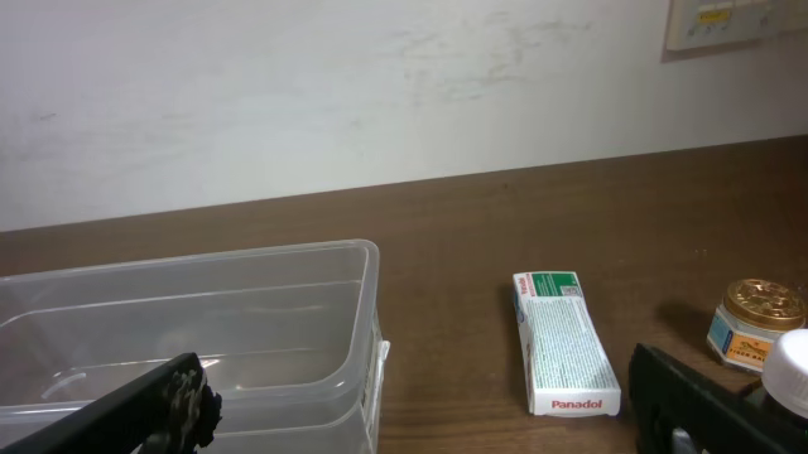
**If the camera had to dodge the container located at x=761, y=309, which way should it dodge, left or right? Format: JSON**
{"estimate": "left"}

**If you guide a person facing the camera toward the container located at x=761, y=309 by clock directions, with 12 straight ahead, is it closer to 9 o'clock or 3 o'clock? Format: JSON**
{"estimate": "9 o'clock"}

